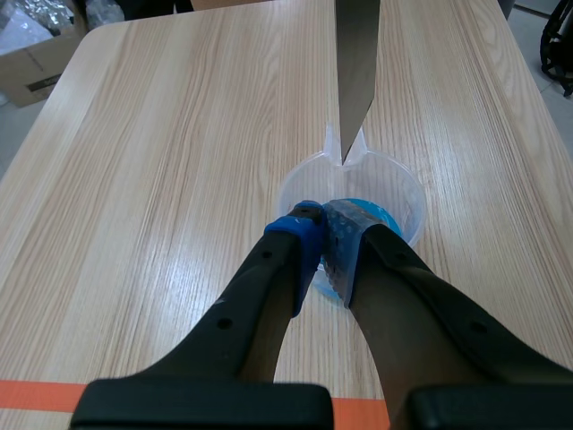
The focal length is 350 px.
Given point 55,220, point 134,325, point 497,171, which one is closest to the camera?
point 134,325

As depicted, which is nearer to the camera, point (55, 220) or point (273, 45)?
point (55, 220)

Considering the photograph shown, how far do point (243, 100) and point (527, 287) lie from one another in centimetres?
33.9

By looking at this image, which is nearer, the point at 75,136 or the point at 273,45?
the point at 75,136

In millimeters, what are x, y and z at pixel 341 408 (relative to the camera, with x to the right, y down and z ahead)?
(35, 126, 236)

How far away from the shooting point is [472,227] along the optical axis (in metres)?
0.291

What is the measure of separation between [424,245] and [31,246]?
37.4 centimetres

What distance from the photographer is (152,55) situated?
497 millimetres

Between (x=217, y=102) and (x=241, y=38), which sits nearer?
(x=217, y=102)

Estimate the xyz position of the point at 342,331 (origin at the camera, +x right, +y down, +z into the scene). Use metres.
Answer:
(0.039, 0.083, 0.263)

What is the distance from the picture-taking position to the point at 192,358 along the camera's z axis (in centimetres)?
6.1

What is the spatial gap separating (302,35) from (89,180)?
32.5 centimetres

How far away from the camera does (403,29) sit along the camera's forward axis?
1.458 feet

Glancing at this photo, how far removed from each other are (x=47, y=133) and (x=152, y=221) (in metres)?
0.229

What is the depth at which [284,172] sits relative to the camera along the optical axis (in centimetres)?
35.0

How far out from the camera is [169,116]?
0.422 m

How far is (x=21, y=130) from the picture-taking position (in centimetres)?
172.5

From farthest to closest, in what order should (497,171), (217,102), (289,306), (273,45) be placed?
(273,45) → (217,102) → (497,171) → (289,306)

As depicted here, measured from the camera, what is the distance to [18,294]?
32.2 centimetres

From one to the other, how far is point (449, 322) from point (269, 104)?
376mm

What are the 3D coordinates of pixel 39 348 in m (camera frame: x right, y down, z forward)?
(-0.209, 0.106, 0.291)

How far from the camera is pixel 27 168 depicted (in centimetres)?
41.1

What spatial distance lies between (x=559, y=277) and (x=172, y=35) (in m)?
0.555
